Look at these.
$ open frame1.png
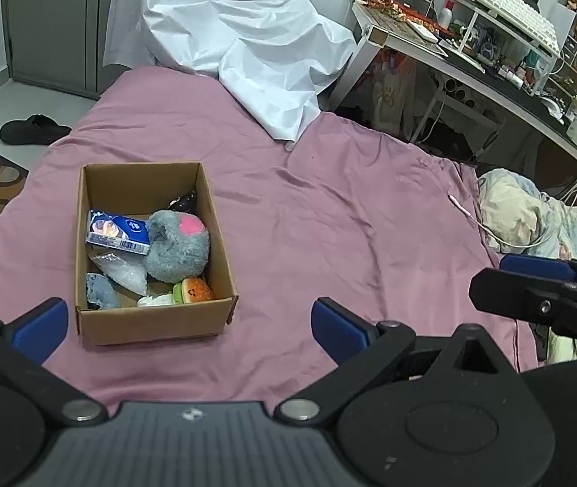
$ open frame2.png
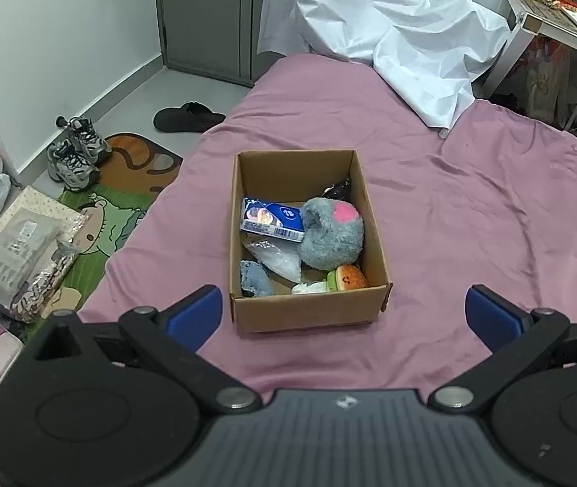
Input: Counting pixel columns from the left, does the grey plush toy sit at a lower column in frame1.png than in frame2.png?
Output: yes
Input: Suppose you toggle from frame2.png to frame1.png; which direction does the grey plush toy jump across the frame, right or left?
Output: left
